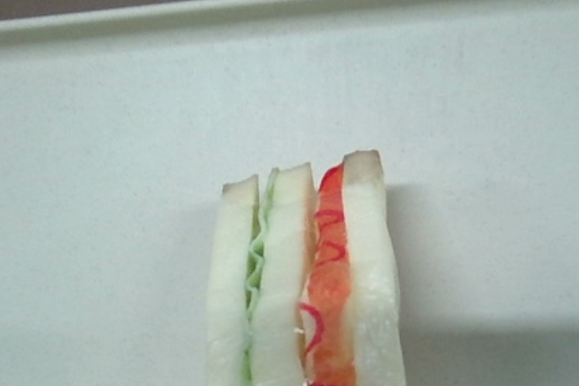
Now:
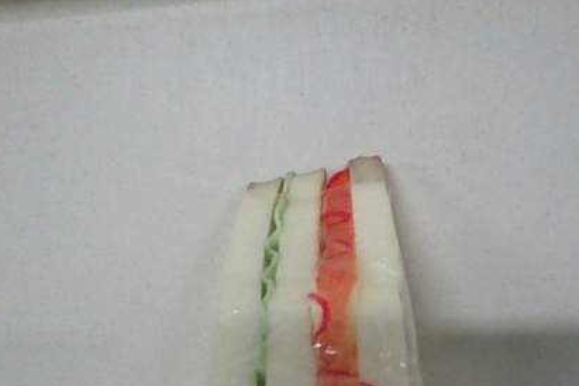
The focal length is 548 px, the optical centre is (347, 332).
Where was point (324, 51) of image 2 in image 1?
[359, 84]
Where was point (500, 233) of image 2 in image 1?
[521, 252]
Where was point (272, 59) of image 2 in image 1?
[311, 91]
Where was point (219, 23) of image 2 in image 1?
[262, 57]
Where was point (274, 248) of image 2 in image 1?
moved
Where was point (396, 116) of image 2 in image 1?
[425, 144]
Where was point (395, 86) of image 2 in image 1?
[424, 117]
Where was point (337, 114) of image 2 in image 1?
[371, 142]
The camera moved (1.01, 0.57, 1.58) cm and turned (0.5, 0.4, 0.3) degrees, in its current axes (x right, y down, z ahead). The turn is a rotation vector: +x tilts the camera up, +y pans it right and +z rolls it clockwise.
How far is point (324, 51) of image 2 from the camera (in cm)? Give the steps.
In image 1: (359, 84)
Lens distortion: small
Without the rotation = (359, 84) rotated by (-0.5, -0.4, -0.3) degrees = (354, 90)
Parallax in y = 90 − 51 = 39 px
Pixels from centre = 90 − 332 = -242 px
Depth = (focal length × move down − pixels from centre × move ahead) ÷ parallax = (548 × 0.57 − (-242) × 1.58) ÷ 39 = (312.36 − (-382.36)) ÷ 39 = 694.72 ÷ 39 = 17.8 cm
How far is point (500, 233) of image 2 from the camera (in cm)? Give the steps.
In image 1: (521, 252)
Lens distortion: small
Without the rotation = (521, 252) rotated by (-0.5, -0.4, -0.3) degrees = (516, 256)
Parallax in y = 256 − 233 = 23 px
Pixels from centre = 256 − 332 = -76 px
Depth = (focal length × move down − pixels from centre × move ahead) ÷ parallax = (548 × 0.57 − (-76) × 1.58) ÷ 23 = (312.36 − (-120.08)) ÷ 23 = 432.44 ÷ 23 = 18.8 cm
